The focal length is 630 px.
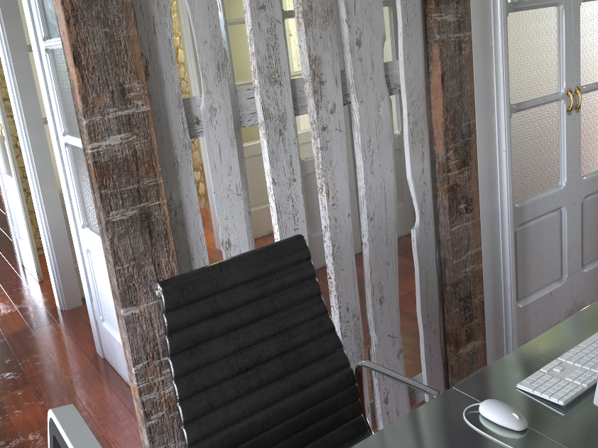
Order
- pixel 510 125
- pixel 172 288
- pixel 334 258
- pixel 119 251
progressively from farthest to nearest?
pixel 510 125, pixel 334 258, pixel 119 251, pixel 172 288

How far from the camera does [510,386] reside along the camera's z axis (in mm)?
1428

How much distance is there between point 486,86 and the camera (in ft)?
7.86

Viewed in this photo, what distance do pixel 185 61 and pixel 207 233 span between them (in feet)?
10.2

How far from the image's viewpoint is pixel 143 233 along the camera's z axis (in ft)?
5.60

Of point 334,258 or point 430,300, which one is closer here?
point 334,258

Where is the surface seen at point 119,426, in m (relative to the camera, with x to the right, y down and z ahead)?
(-0.76, 0.85, 2.73)

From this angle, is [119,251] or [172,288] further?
[119,251]

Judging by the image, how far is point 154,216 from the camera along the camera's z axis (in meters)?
1.72

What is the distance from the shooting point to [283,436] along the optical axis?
161cm

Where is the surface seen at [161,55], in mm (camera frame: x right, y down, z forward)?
(-373, -458, 1674)

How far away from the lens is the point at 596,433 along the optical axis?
1254 mm

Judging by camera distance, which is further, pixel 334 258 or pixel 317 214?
pixel 317 214

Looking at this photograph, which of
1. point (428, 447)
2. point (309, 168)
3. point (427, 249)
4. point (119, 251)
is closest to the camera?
point (428, 447)

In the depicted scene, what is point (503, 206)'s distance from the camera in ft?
8.45

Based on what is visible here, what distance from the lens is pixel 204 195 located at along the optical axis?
5787mm

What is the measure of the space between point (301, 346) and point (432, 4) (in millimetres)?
1296

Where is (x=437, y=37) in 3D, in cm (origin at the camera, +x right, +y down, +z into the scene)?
(49, -66, 221)

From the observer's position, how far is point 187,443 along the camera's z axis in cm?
147

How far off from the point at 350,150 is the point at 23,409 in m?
2.37

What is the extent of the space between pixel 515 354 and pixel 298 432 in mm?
576

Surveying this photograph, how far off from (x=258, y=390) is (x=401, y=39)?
1291mm

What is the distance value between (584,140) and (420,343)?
4.23 ft
